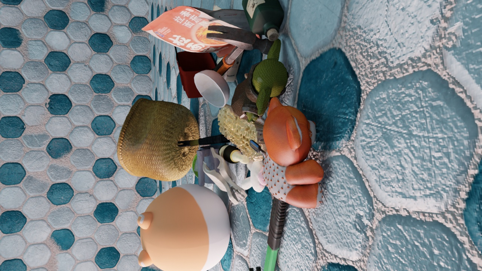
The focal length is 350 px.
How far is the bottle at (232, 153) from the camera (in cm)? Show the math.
Edge pixels: (224, 145), (245, 164)
Physical size across the view: about 7.5 cm
Apparent size = sqrt((245 - 224)^2 + (164 - 145)^2) = 28 px
Distance = focal length * physical size / apparent size = 350 * 7.5 / 28 = 93.8 cm
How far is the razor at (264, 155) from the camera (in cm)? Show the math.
Edge pixels: (251, 139), (262, 185)
Physical size across the view: about 9.6 cm
Apparent size = sqrt((262 - 251)^2 + (185 - 139)^2) = 47 px
Distance = focal length * physical size / apparent size = 350 * 9.6 / 47 = 71.5 cm
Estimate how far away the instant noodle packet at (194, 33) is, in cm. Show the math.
Edge pixels: (159, 15), (235, 45)
Physical size across the view: about 18.2 cm
Apparent size = sqrt((235 - 159)^2 + (45 - 15)^2) = 82 px
Distance = focal length * physical size / apparent size = 350 * 18.2 / 82 = 77.7 cm
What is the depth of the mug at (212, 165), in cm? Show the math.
Edge pixels: (207, 146), (210, 183)
Physical size across the view: about 11.0 cm
Apparent size = sqrt((210 - 207)^2 + (183 - 146)^2) = 37 px
Distance = focal length * physical size / apparent size = 350 * 11.0 / 37 = 104.1 cm
